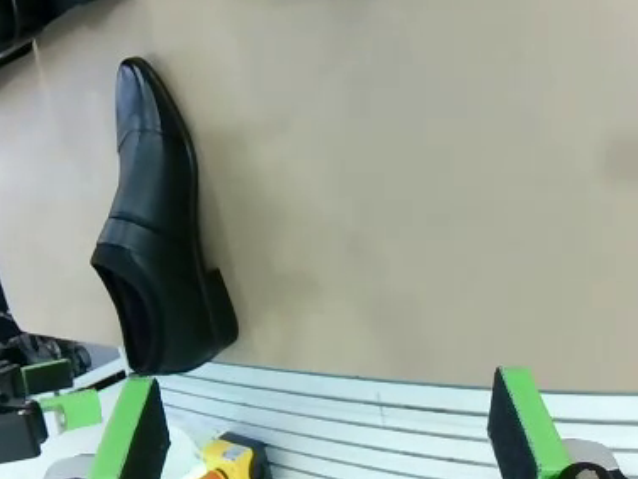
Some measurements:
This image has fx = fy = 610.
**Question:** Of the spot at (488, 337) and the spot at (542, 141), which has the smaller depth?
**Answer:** the spot at (542, 141)

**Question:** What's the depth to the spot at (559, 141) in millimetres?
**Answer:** 325mm

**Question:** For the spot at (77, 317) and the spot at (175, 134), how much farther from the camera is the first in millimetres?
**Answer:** 256mm

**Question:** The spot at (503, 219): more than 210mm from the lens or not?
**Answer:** yes

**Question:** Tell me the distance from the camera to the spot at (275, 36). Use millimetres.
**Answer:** 428mm

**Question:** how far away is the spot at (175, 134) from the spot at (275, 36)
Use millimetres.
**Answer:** 126mm

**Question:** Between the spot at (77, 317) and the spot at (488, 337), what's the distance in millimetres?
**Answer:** 557mm

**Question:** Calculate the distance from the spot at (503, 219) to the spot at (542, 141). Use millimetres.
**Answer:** 55mm

